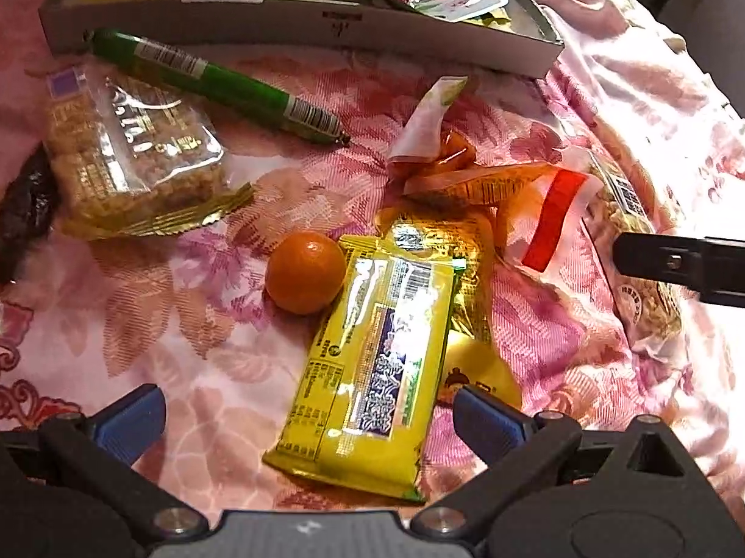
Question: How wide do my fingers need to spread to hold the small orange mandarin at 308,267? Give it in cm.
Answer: 3.0 cm.

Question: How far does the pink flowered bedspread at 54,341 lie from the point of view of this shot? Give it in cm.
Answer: 15.8 cm.

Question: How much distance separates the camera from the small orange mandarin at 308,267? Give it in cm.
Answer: 17.2 cm.

